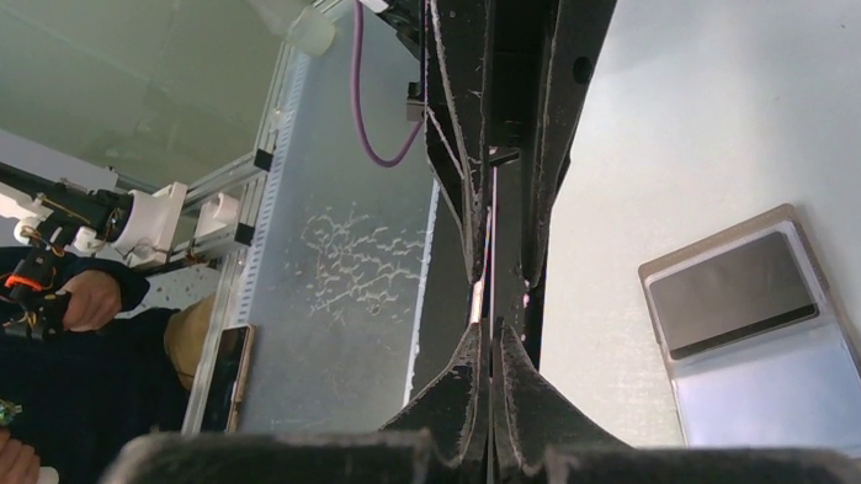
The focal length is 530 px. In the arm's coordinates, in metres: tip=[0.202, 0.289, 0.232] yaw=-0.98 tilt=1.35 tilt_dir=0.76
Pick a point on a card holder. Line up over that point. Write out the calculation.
Card holder: at (766, 367)
Going straight down, the gripper lands at: (713, 418)
Gap right in the picture ~ 0.034 m
Gap up in the picture ~ 0.025 m
Picture right, in the arm's axes = (cos(yaw), sin(yaw)) = (cos(-0.98), sin(-0.98)) = (0.557, -0.830)
Picture up, in the arm's axes = (-sin(yaw), cos(yaw)) = (0.830, 0.557)
Move = gap right * picture right + gap up * picture up = 0.034 * (0.557, -0.830) + 0.025 * (0.830, 0.557) = (0.040, -0.014) m
Target = tip + move = (0.202, 0.289) + (0.040, -0.014) = (0.242, 0.275) m
Length of the move = sqrt(0.040**2 + (-0.014)**2) = 0.042 m
Lined up to begin with (within 0.02 m)? 0.042 >= 0.02, so no
